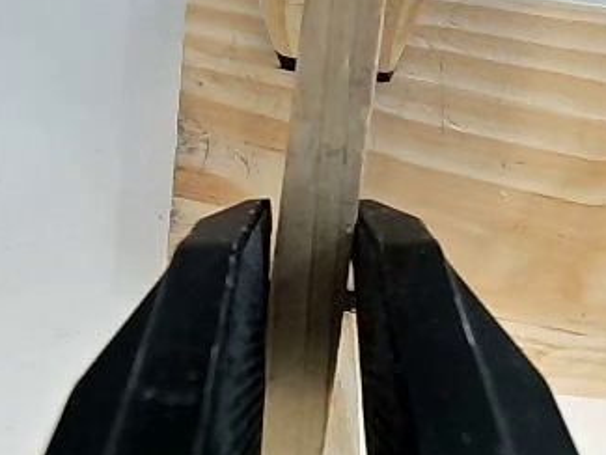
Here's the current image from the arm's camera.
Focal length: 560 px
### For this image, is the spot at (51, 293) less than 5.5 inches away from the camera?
no

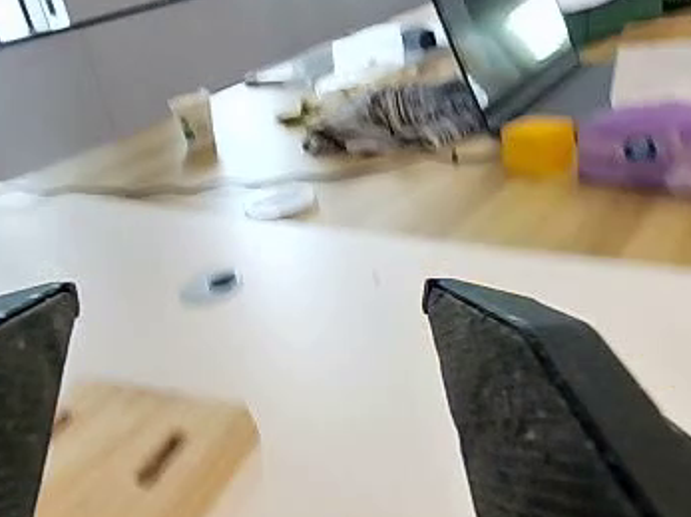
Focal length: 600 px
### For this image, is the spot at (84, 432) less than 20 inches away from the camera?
yes

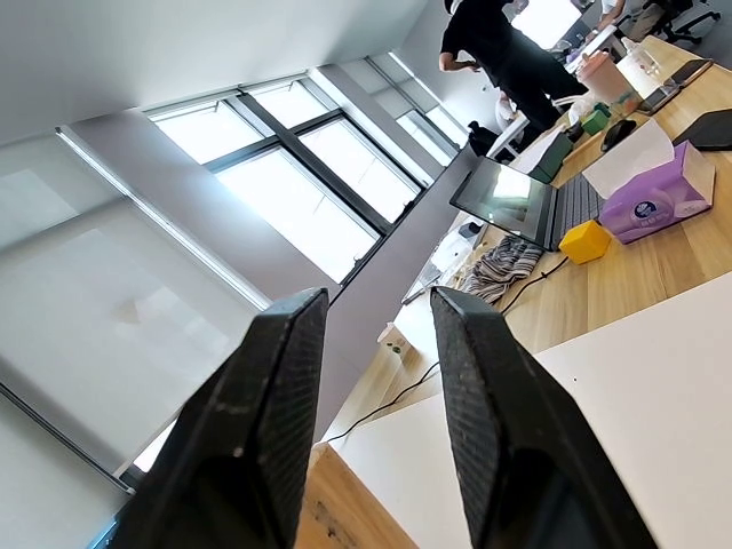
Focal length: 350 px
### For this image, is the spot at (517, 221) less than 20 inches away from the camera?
no

